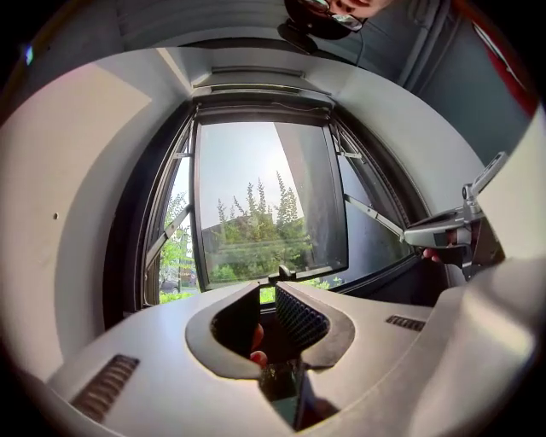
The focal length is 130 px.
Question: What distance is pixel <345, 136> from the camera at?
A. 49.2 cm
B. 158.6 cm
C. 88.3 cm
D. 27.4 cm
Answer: A

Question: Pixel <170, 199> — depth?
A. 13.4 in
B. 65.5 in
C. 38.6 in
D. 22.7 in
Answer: A

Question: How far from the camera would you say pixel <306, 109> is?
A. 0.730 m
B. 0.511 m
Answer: B

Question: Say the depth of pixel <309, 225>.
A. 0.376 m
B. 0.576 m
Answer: B

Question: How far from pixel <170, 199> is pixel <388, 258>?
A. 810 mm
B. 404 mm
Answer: A

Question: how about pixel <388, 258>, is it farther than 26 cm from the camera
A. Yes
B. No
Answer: A

